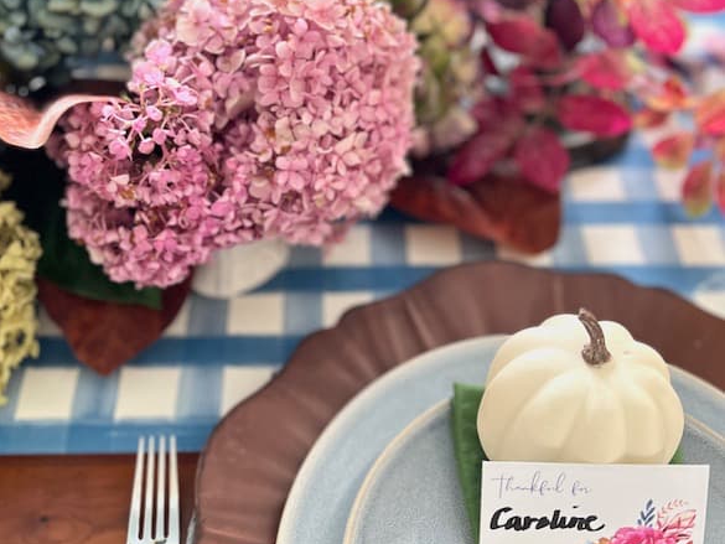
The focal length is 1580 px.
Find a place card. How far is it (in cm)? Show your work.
Pixel: (590, 535)
Edge pixels: (481, 540), (704, 528)
Size in pixels = sqrt((704 - 481)**2 + (540 - 528)**2) = 223 px
Real size ~ 9.9 cm
Distance = focal length * real size / size in pixels = 1580 * 9.9 / 223 = 70.1 cm
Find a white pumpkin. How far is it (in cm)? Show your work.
Pixel: (579, 397)
Edge pixels: (485, 389), (681, 404)
Size in pixels = sqrt((681 - 485)**2 + (404 - 389)**2) = 197 px
Real size ~ 8.8 cm
Distance = focal length * real size / size in pixels = 1580 * 8.8 / 197 = 70.6 cm
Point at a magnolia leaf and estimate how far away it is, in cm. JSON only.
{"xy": [8, 109], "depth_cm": 76.2}
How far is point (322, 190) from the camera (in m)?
0.764
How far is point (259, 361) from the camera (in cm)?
86.8
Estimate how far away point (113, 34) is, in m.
0.842
